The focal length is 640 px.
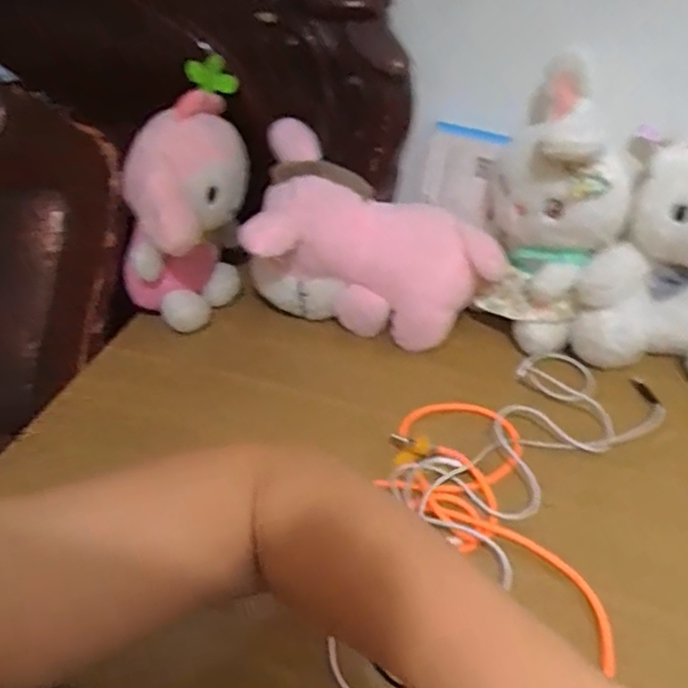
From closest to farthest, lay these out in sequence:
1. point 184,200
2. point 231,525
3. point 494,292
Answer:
point 231,525, point 184,200, point 494,292

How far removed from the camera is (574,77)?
1.714ft

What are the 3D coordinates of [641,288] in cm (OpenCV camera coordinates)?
(26.6, -5.0, 57.2)

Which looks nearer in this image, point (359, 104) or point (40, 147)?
point (359, 104)

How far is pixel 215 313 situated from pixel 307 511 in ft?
1.332

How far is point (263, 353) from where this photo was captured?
637 mm

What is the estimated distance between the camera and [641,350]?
23.10 inches

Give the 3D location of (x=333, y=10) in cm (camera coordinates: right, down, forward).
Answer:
(-0.9, -27.7, 53.1)

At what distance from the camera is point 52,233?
2.029ft

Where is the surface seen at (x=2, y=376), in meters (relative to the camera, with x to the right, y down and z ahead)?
(-0.351, 0.033, 0.656)

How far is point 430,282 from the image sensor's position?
0.600 metres

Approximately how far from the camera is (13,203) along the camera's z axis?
0.641 metres

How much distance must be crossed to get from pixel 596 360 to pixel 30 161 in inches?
24.42

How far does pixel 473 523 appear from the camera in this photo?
18.78 inches

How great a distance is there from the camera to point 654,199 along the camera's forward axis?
1.769 feet

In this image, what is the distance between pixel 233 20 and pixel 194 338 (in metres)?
0.308

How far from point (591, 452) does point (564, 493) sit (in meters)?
0.048

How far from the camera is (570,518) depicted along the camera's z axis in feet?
1.624

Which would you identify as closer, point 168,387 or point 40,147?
point 168,387

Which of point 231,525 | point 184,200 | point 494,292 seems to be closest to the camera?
point 231,525

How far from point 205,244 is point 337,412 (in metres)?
0.212

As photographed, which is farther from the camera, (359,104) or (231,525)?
(359,104)

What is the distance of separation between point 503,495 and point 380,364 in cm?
17.5
